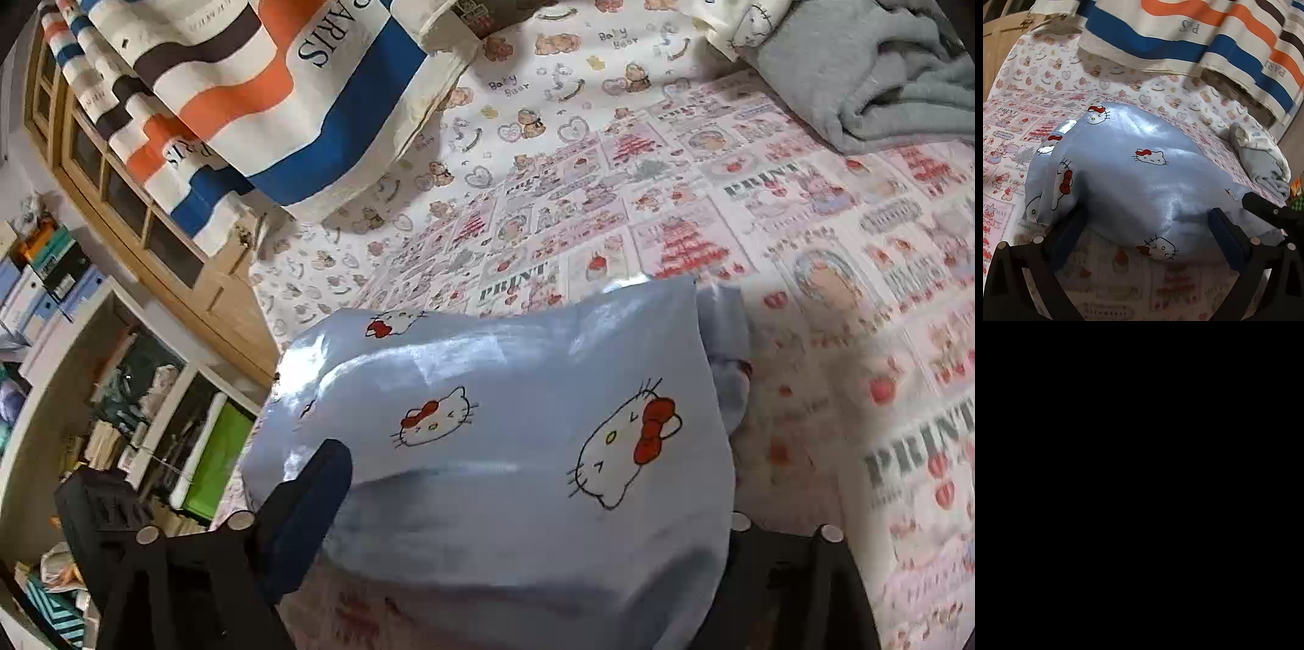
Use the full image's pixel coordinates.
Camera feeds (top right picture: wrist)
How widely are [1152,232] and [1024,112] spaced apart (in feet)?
0.892

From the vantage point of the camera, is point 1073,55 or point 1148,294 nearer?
point 1148,294

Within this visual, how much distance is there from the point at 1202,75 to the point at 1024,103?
18.52 inches

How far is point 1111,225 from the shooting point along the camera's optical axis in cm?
10.1

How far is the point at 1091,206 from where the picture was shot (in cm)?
10.1

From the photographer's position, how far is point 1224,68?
11.59 inches

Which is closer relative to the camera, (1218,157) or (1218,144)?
(1218,157)

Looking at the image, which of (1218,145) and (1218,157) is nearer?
(1218,157)

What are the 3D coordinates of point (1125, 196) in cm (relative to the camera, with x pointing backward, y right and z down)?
(-9.7, -1.2, 2.3)

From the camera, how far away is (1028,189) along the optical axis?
88 millimetres

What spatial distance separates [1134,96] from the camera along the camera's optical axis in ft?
1.371

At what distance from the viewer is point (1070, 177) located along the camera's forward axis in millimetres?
91

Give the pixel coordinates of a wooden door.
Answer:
[986, 49]

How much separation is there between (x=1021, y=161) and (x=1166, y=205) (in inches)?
6.13

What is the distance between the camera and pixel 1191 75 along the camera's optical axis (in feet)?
1.213

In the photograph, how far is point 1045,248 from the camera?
5.3cm

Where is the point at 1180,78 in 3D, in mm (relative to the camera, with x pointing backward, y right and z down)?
(-380, 104, -234)

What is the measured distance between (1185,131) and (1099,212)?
335mm
